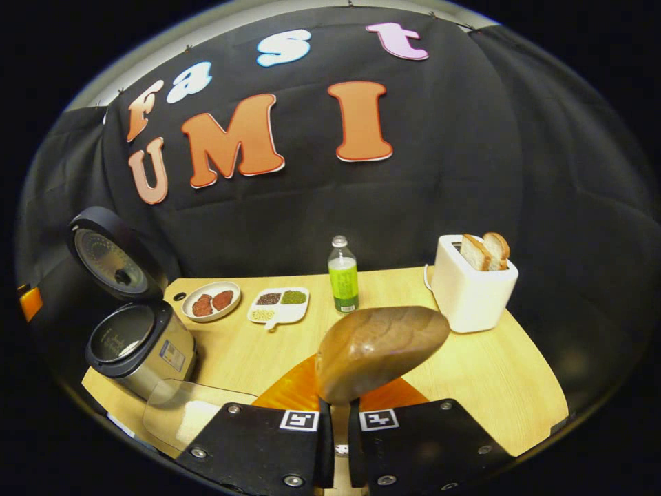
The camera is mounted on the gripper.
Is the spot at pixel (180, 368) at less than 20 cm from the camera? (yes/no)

no

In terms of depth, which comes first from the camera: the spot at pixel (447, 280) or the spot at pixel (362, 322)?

spot at pixel (362, 322)

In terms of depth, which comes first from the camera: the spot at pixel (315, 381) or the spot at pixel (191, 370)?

spot at pixel (315, 381)

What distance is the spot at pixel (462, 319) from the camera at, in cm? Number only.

34.3

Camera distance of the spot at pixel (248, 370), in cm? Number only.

35.1

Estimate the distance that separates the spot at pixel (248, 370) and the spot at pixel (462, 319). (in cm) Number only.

43.3

